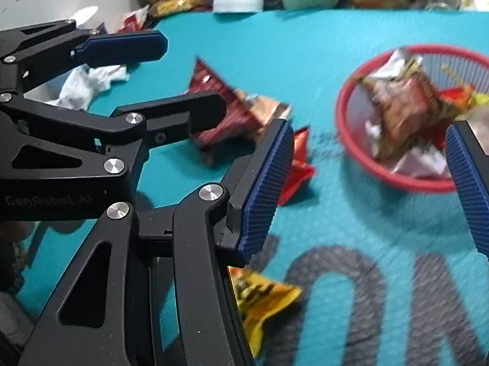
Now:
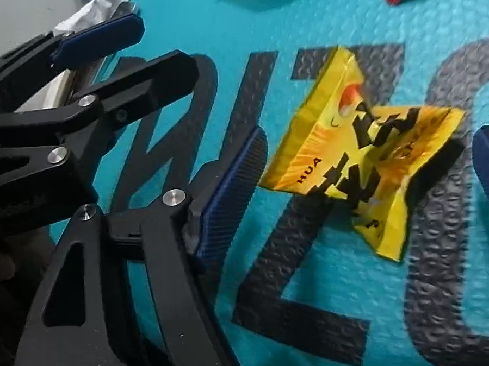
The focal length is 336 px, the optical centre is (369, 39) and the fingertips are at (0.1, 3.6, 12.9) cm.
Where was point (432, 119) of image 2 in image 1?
[282, 291]
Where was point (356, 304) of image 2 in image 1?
out of view
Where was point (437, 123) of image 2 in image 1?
[285, 293]
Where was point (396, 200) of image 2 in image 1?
[256, 328]
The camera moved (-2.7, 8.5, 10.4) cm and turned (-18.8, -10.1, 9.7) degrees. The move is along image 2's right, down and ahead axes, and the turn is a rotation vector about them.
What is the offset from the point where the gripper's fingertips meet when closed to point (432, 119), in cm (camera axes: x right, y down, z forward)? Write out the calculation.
Same point in image 1: (282, 291)
Lens distortion: too large to triangulate
Depth ≈ 13.7 cm
Right of the camera = (x - centre x) · depth / focal length = (432 - 369) · 13.7 / 336 = 2.6 cm
Down from the camera = (y - centre y) · depth / focal length = (119 - 39) · 13.7 / 336 = 3.3 cm
From the fingertips = (right, down, depth) - fingertips = (2.6, 3.3, 13.7) - (0.1, 3.6, 12.9) = (2.5, -0.3, 0.8) cm
Between the fingers? maybe
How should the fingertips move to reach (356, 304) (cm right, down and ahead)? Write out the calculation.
Same point in image 1: out of view, so can't triangulate
Depth ≈ 11.5 cm
Right of the camera ≈ -0.6 cm
Down from the camera ≈ 11.9 cm
From the fingertips = (right, down, depth) - fingertips = (-0.6, 11.9, 11.5) - (0.1, 3.6, 12.9) = (-0.7, 8.3, -1.4) cm
Between the fingers? no
